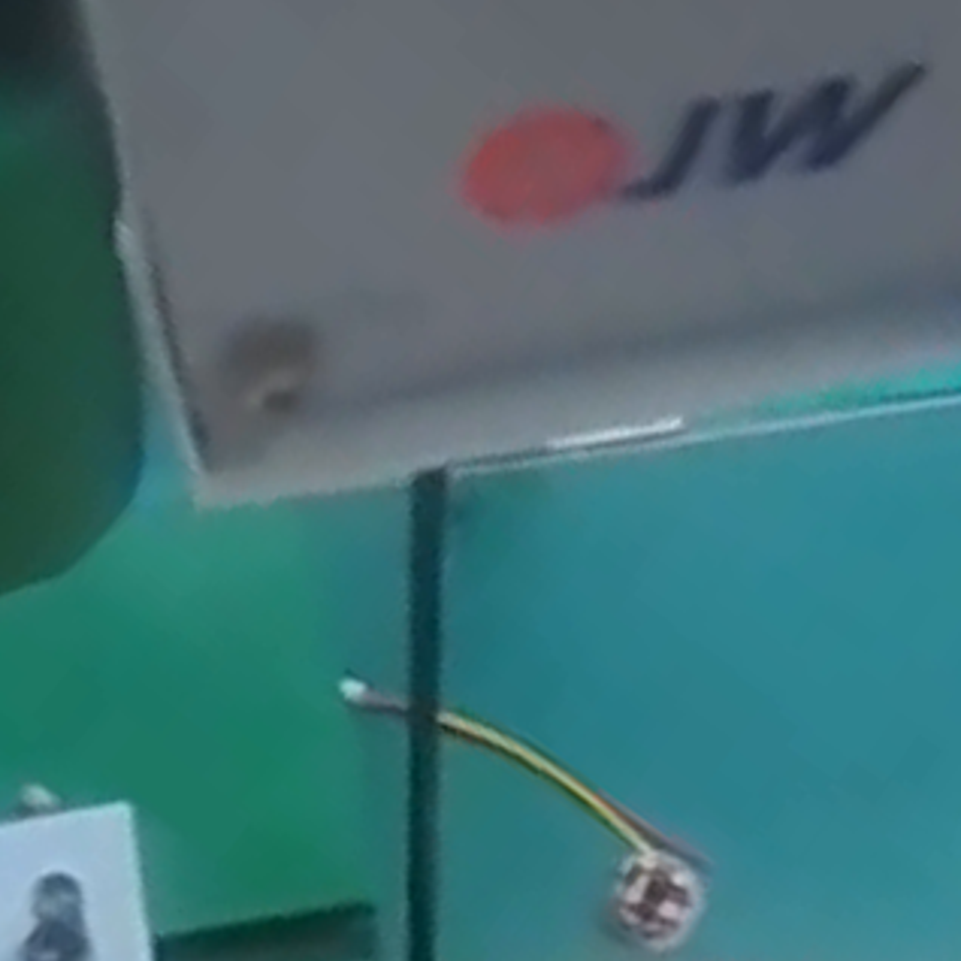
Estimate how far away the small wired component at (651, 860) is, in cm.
47.3
